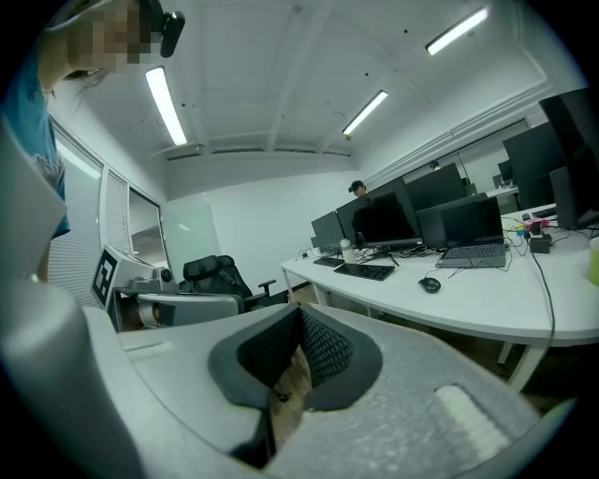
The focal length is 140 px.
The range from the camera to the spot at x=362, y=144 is 132.7 inches.
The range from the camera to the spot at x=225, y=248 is 94.7 inches.
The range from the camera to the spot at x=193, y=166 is 93.2 inches.
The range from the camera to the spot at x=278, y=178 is 119.5 inches.
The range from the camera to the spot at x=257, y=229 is 105.8 inches.
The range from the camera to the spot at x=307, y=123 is 104.3 inches.
